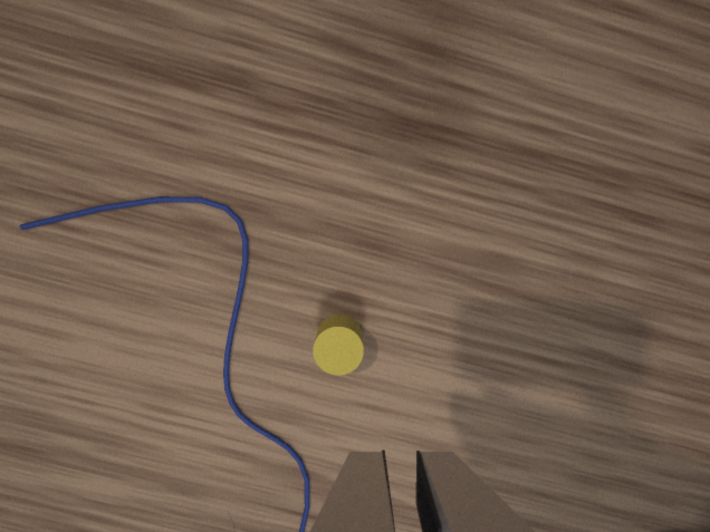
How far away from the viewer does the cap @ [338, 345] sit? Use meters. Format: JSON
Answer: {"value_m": 0.202}
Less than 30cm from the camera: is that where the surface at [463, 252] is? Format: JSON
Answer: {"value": true}
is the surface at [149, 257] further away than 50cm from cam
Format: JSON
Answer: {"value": false}
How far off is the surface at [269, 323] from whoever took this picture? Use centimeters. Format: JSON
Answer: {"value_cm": 22.5}
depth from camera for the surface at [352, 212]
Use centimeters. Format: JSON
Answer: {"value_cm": 21.8}
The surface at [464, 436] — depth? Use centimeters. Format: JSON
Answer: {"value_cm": 23.5}
